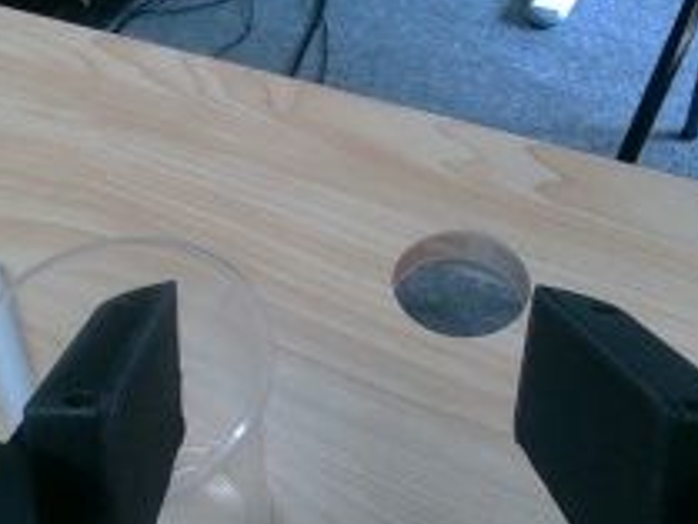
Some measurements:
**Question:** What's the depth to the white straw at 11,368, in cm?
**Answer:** 15.8 centimeters.

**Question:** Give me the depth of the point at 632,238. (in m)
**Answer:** 0.289 meters.

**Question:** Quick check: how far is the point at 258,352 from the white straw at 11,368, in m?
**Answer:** 0.058 meters.

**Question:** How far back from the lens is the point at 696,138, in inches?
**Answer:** 47.5 inches.

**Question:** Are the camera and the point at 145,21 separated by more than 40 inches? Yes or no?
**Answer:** Yes.

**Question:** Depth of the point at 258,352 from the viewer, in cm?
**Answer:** 15.3 centimeters.

